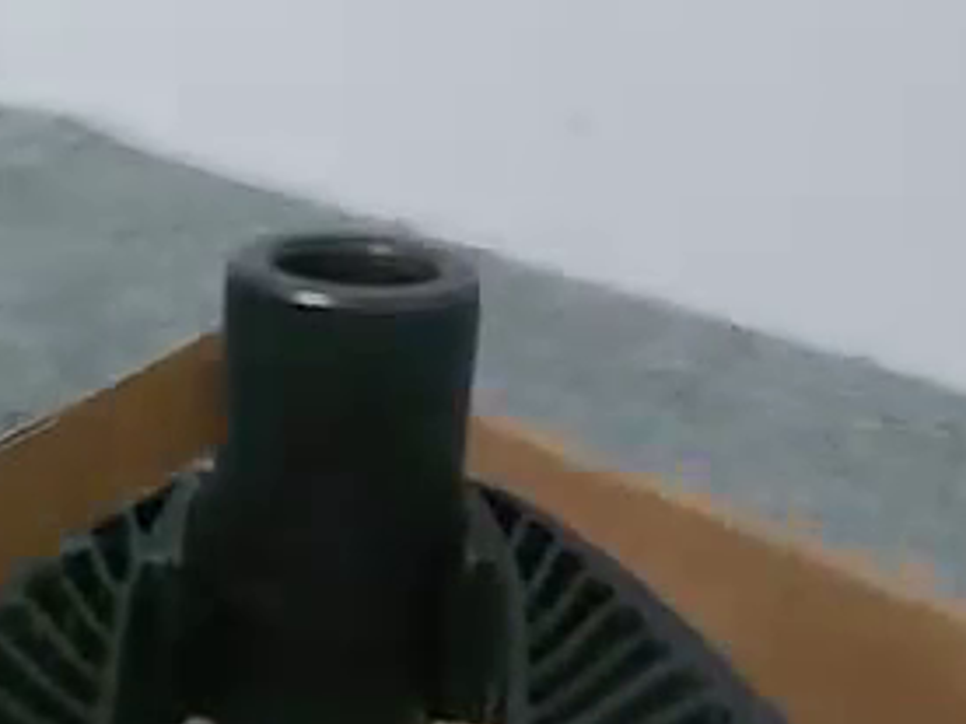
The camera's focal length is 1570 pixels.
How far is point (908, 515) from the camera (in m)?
0.36
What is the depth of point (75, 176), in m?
0.47
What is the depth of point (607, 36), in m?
0.42
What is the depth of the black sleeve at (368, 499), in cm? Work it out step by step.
True span ≈ 1.9 cm
Endpoints: (201, 485), (462, 508)
Apparent span = √((462 − 201)² + (508 − 485)²) = 262 px
Distance = focal length × true span / apparent span = 1570 × 1.9 / 262 = 11.4 cm
